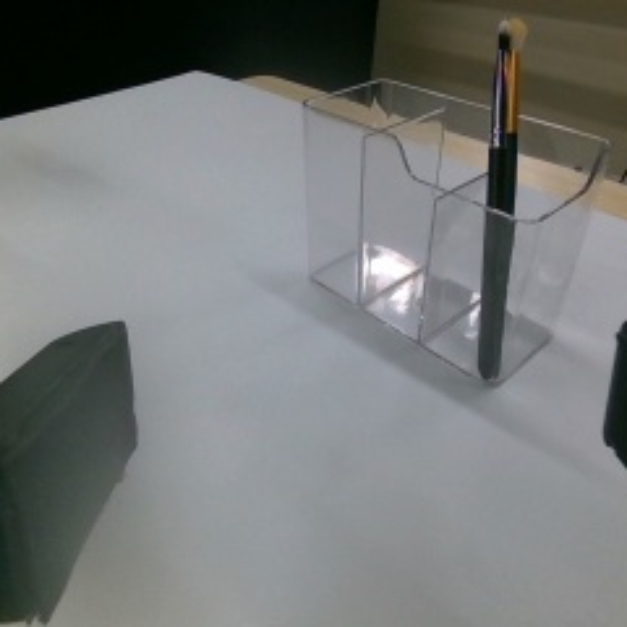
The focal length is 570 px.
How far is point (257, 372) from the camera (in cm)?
26.7
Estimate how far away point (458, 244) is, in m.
0.23
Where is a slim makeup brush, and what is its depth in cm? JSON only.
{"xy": [510, 27], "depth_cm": 24.2}
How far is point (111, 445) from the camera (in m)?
0.08
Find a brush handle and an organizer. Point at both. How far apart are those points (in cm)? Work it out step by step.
Brush handle: at (502, 155), depth ≈ 24.5 cm
Organizer: at (401, 215), depth ≈ 24.9 cm
Difference across the image ≈ 5.1 cm
Depth difference = 24.9 - 24.5 = 0.4 cm
Total distance = sqrt(difference across the image^2 + depth difference^2) = sqrt(5.1^2 + 0.4^2) = 5.1 cm
